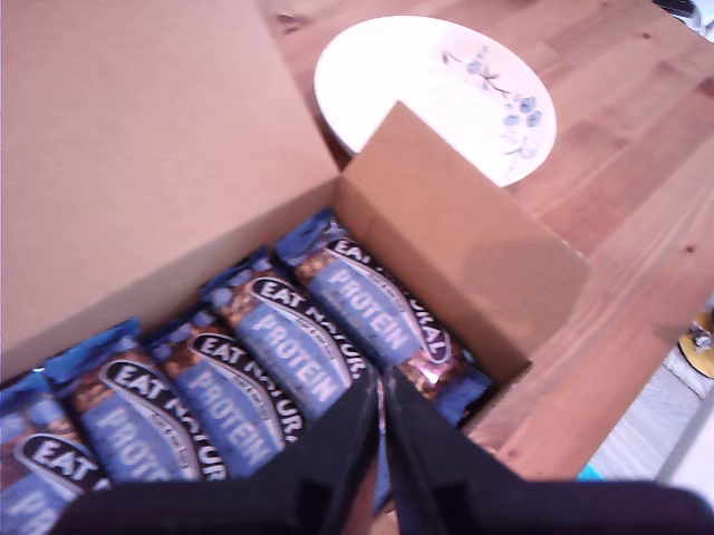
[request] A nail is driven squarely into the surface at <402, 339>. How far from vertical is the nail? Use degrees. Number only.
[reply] 8
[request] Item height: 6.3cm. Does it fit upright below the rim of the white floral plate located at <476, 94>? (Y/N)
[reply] N
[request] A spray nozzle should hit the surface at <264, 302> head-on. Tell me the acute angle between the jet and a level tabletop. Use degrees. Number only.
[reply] 84
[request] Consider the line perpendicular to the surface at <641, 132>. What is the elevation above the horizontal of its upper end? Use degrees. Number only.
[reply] 90
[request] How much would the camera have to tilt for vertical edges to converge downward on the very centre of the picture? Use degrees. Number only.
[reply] 32
